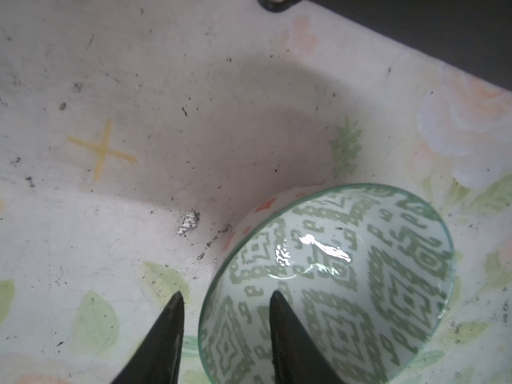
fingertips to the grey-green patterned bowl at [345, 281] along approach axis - 3.6cm
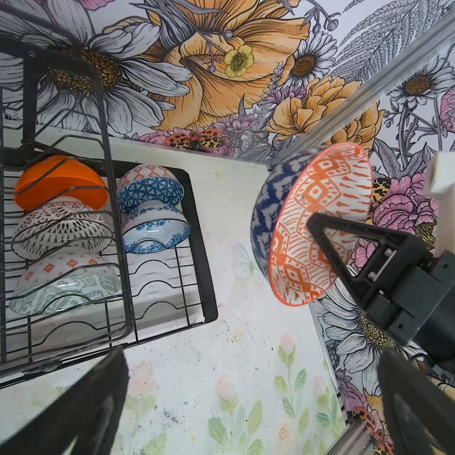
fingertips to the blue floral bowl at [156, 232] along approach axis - 36.3cm
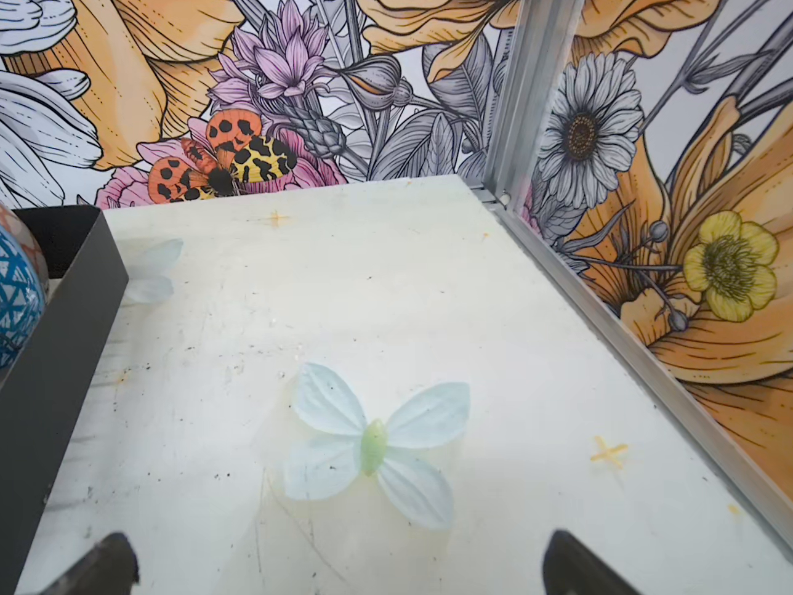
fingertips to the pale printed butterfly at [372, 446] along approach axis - 10.8cm
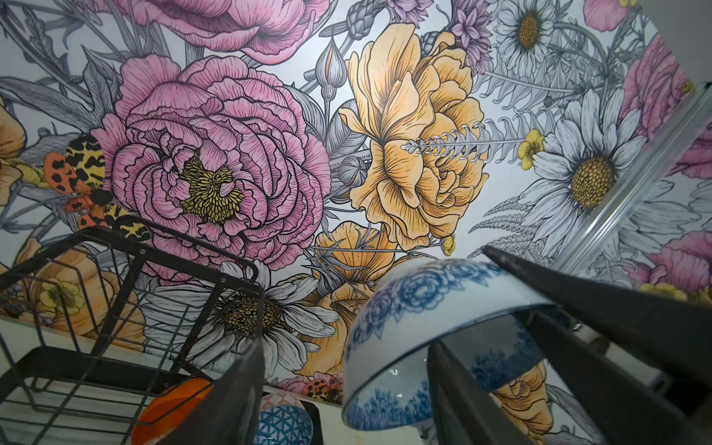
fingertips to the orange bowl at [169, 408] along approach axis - 11.6cm
